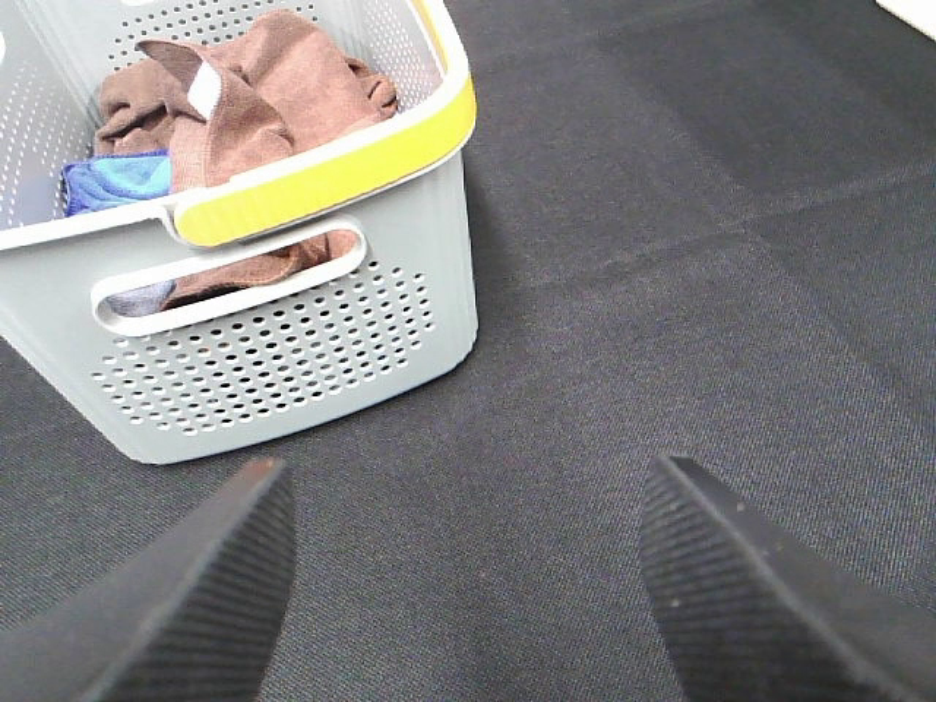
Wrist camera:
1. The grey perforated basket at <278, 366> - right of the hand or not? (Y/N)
N.
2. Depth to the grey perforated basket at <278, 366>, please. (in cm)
38 cm.
